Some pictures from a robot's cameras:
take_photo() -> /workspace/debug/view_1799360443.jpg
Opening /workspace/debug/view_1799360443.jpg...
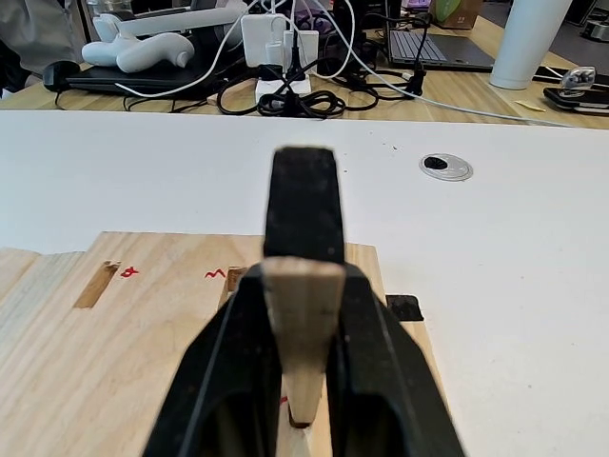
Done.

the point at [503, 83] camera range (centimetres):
54.3
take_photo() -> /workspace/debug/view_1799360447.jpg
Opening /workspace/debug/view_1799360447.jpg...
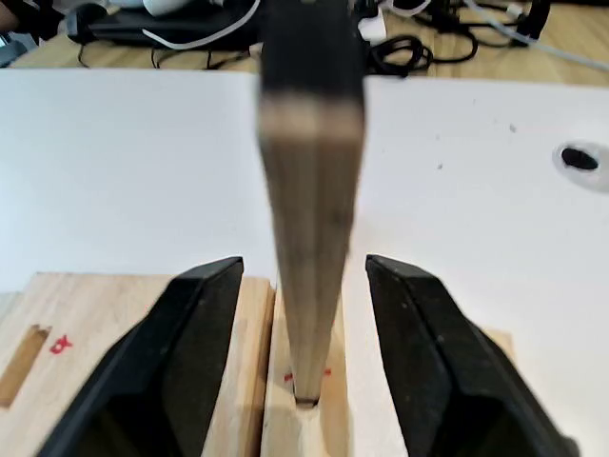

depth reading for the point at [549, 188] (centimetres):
21.2
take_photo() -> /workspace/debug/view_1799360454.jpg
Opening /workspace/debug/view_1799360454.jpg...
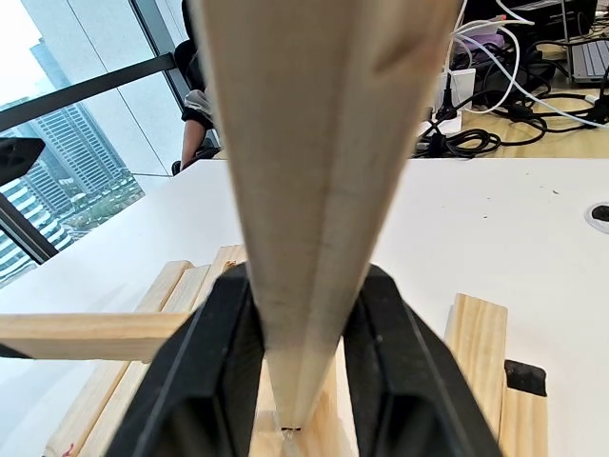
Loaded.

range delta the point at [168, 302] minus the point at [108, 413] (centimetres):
7.8
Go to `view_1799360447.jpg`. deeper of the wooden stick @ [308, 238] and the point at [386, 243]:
point at [386, 243]
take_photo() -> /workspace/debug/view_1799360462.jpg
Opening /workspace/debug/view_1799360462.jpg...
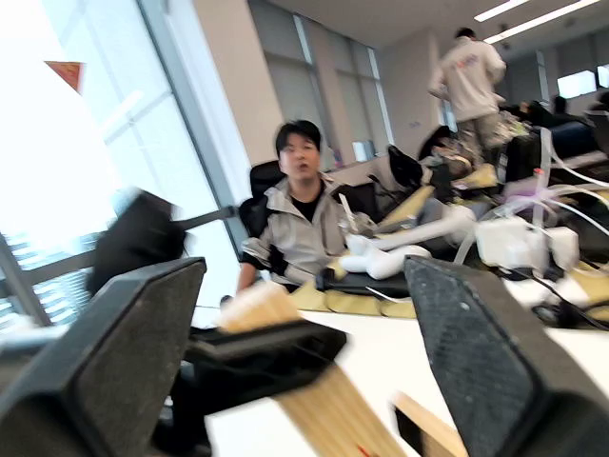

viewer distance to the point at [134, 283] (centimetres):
7.0
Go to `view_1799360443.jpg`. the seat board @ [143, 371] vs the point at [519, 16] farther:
point at [519, 16]
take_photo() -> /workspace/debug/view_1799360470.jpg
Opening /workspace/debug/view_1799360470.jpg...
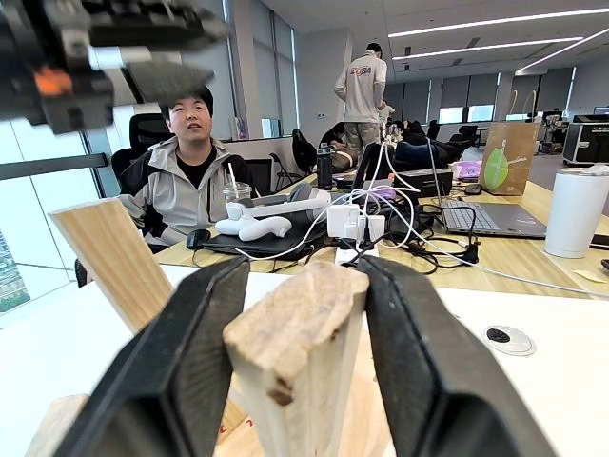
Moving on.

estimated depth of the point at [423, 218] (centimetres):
83.5
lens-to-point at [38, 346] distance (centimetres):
41.2
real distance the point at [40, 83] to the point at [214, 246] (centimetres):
61.0
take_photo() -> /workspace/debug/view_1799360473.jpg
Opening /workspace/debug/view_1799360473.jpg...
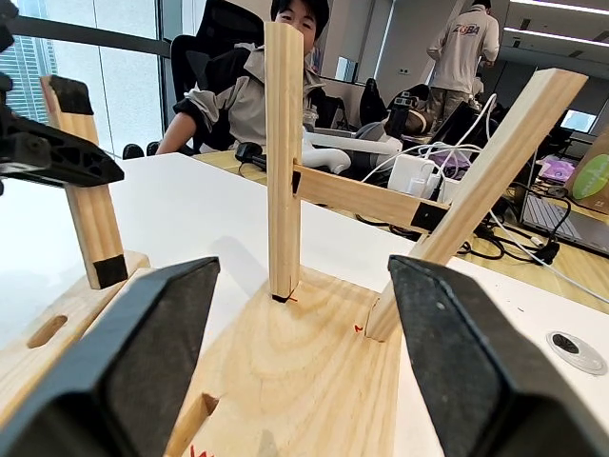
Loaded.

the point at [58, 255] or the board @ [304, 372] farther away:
point at [58, 255]
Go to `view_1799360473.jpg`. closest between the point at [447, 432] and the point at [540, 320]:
point at [447, 432]
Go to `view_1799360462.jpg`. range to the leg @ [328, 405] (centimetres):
13.3
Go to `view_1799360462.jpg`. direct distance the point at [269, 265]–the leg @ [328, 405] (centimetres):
109.3
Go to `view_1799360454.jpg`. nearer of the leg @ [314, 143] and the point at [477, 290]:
leg @ [314, 143]
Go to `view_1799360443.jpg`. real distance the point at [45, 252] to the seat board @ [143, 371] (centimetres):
17.2
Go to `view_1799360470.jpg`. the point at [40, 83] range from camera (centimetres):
12.8
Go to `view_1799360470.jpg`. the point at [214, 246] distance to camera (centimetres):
72.4
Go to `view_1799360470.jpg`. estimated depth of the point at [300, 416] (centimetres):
7.3
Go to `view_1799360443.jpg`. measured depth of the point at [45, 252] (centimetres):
24.0
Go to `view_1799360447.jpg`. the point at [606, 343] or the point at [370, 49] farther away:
point at [370, 49]
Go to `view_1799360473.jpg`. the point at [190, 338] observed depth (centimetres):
8.2
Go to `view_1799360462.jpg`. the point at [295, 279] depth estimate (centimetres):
117.2
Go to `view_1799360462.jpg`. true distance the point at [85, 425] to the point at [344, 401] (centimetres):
11.1
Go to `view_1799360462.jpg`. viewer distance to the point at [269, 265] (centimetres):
121.5
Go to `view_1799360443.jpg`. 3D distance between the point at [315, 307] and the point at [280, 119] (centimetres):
42.0
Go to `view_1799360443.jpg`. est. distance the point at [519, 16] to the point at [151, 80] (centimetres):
63.3
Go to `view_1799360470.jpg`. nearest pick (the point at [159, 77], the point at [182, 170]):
point at [159, 77]
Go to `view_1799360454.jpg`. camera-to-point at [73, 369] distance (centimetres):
27.6
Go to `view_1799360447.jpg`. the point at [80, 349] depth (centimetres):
13.5
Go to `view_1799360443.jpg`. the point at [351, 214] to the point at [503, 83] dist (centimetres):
50.7
